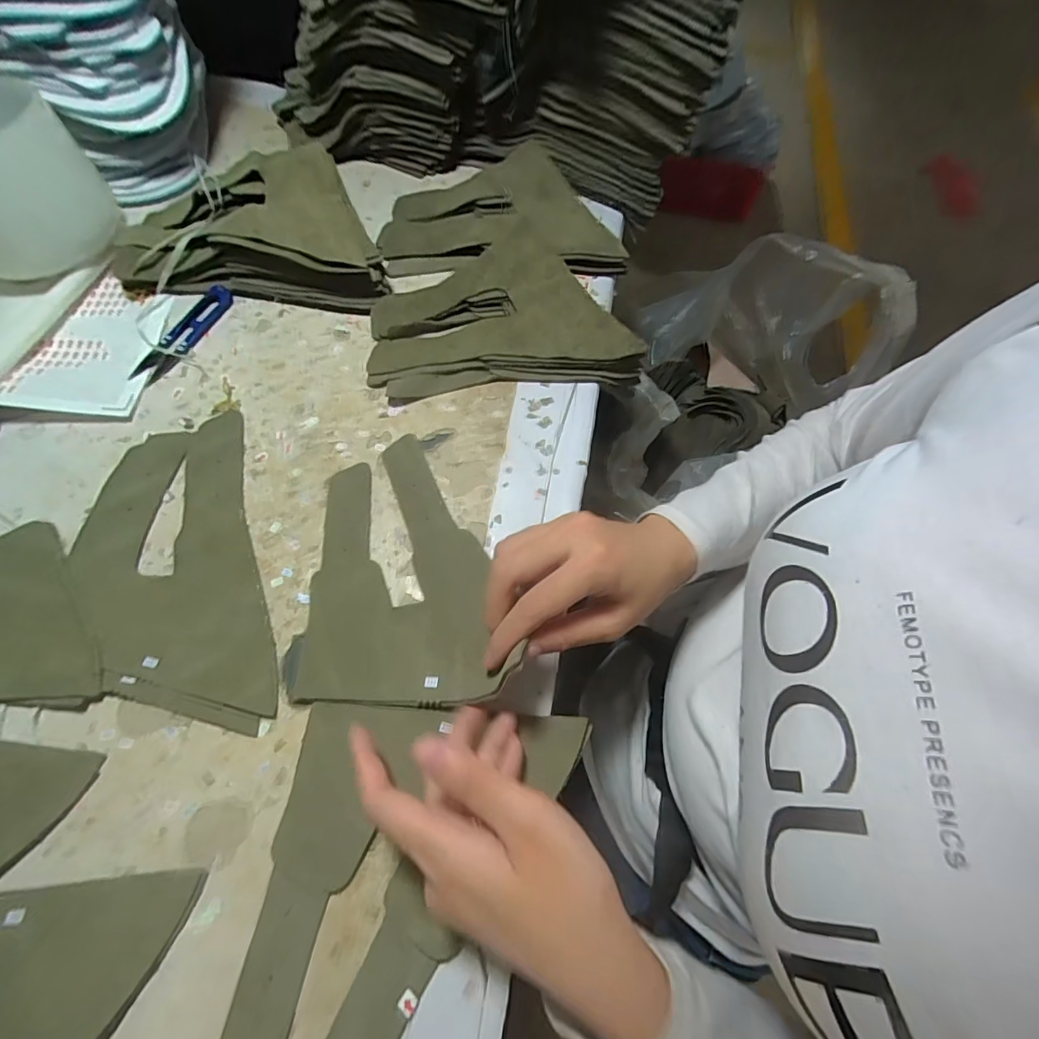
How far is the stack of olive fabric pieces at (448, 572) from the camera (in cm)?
30.4
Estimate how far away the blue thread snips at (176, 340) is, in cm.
38.6
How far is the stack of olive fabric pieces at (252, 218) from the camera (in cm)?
41.2
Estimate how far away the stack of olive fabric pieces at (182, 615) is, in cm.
30.5
